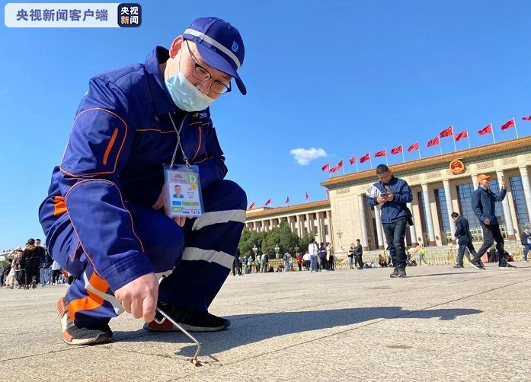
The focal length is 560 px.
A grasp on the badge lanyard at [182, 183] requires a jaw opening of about 0.11 m.
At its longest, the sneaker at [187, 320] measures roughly 0.27 m.
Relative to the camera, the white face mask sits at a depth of 1.68 m.
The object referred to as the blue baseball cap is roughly 0.26 m long.
